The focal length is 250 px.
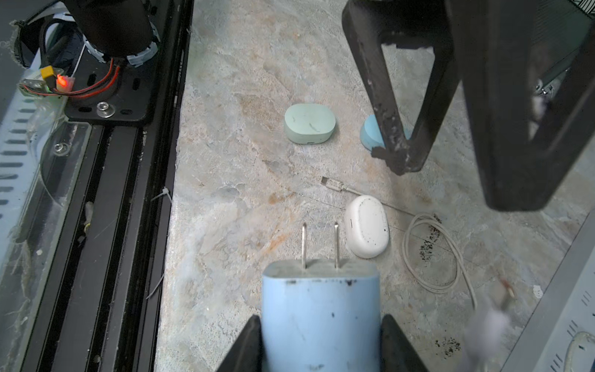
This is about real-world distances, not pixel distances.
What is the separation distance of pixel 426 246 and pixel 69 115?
1.294ft

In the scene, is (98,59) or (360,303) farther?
(98,59)

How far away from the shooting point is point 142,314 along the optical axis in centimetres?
21.8

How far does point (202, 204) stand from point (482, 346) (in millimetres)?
316

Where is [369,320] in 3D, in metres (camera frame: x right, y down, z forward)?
(0.025, 0.044, 0.085)

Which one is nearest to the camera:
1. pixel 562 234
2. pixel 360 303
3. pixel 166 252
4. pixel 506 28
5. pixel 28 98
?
pixel 506 28

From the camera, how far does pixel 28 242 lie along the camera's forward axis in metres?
0.217

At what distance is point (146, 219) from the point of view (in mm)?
242

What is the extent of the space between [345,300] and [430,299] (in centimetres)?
22.7

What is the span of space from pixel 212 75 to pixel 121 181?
0.512ft

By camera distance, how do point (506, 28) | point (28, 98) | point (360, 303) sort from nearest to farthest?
point (506, 28) < point (360, 303) < point (28, 98)

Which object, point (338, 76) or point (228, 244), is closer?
point (228, 244)

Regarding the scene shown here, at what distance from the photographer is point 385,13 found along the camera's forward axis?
4.37 inches

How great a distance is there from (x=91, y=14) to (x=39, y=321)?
0.799 ft

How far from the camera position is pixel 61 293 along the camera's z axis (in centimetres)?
20.8

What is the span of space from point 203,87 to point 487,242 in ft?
1.286

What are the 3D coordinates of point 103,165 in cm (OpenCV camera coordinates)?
(-18.5, -1.8, 25.6)

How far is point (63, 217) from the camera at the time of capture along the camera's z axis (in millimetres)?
229

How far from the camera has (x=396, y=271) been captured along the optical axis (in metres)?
0.261

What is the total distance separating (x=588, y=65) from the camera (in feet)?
0.186

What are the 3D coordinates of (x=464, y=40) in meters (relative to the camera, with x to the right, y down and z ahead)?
(0.042, -0.034, 0.059)

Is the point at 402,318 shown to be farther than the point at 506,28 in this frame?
Yes

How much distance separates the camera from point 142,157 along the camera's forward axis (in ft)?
0.873
